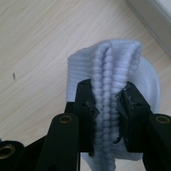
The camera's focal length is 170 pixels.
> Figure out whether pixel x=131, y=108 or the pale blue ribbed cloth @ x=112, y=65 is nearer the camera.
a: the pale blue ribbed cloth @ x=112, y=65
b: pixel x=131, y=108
b
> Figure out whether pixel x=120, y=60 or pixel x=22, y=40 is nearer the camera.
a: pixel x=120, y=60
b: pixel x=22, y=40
a
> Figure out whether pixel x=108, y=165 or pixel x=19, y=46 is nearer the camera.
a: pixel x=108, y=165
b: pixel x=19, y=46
a
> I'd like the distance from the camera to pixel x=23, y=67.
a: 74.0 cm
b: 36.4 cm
b
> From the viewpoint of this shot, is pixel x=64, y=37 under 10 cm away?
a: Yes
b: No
b
